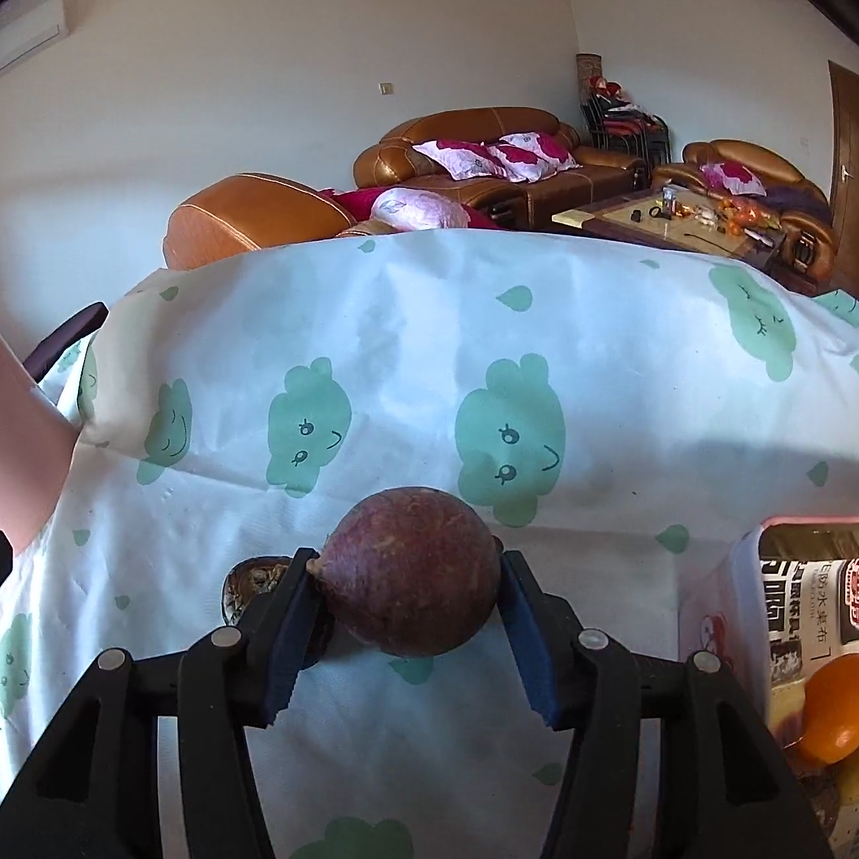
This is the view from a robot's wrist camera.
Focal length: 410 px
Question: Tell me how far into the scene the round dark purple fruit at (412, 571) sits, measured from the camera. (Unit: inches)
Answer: 3.6 inches

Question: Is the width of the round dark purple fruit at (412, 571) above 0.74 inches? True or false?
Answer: true

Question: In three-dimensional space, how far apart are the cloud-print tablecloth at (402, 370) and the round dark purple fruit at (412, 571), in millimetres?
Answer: 101 millimetres

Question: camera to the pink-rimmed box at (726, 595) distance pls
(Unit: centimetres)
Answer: 7.7 centimetres

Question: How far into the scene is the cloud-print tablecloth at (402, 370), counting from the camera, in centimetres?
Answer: 17.0 centimetres

